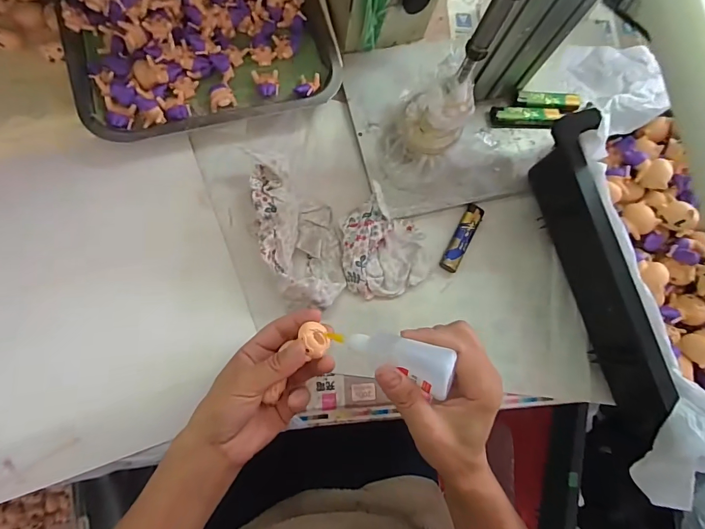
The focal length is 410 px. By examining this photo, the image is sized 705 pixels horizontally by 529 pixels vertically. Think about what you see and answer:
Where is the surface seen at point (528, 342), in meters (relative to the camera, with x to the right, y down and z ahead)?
(0.190, 0.084, 0.439)

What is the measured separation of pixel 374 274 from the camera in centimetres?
41.3

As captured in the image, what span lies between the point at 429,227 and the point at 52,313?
38.6cm

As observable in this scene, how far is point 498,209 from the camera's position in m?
0.46

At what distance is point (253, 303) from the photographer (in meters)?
0.41

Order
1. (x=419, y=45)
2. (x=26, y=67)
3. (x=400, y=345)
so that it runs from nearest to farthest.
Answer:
(x=400, y=345), (x=26, y=67), (x=419, y=45)

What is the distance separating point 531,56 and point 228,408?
1.454ft

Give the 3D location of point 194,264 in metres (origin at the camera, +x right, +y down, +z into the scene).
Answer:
(-0.161, 0.000, 0.413)

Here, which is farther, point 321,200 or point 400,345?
point 321,200

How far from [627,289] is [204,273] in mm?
395

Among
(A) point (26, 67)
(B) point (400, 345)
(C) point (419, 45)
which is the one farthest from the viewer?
(C) point (419, 45)

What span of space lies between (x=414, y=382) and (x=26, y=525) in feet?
2.78

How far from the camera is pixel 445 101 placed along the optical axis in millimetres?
344

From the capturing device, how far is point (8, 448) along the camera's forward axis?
35.3 centimetres

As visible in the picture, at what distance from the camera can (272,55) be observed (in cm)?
44.3

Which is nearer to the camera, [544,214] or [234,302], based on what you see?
[234,302]

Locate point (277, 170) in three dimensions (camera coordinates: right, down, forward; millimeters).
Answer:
(-76, -95, 414)

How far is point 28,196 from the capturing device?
0.39m

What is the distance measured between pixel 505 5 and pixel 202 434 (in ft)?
1.22

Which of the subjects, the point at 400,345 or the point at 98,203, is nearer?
the point at 400,345

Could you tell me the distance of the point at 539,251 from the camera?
0.46 metres

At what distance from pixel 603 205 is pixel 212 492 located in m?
0.42

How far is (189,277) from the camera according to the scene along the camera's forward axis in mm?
411
